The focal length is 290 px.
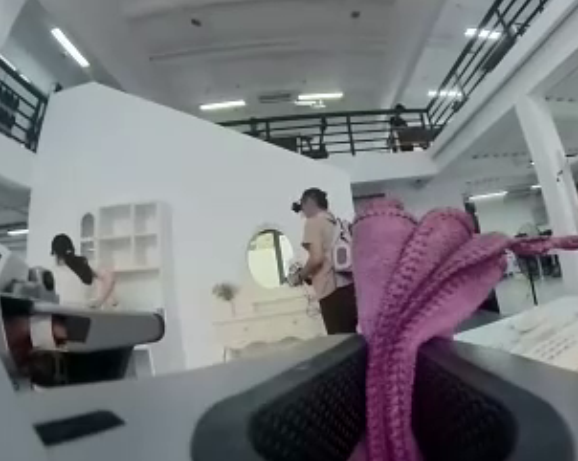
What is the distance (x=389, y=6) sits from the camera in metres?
4.57

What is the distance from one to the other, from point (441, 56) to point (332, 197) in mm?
5597

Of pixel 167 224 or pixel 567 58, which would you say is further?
pixel 167 224

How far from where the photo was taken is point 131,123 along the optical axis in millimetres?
3047

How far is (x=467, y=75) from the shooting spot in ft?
11.02

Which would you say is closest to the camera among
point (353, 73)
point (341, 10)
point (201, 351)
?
point (201, 351)

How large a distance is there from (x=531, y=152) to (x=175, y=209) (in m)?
3.58

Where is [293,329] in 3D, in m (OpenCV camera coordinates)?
(0.017, 0.933, 2.759)

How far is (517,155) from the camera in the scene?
416.7 centimetres

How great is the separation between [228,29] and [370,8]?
2922 mm

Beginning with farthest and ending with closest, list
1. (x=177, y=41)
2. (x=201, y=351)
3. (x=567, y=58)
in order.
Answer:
(x=177, y=41) → (x=201, y=351) → (x=567, y=58)

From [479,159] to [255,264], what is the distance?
417.3 cm

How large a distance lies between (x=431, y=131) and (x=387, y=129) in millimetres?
848

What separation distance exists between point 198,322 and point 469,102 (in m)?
3.92

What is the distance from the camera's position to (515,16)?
1.92 m

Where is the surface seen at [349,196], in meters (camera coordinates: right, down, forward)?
(0.635, -0.368, 3.075)

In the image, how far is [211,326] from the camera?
2859 mm

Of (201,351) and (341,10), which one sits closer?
(201,351)

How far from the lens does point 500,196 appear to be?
195.87 inches

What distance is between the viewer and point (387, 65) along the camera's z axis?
6.00 metres

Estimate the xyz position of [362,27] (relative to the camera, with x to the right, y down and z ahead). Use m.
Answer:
(1.301, -4.304, 5.138)

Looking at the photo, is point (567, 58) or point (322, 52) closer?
point (567, 58)

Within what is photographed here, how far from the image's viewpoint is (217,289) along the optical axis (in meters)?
2.89
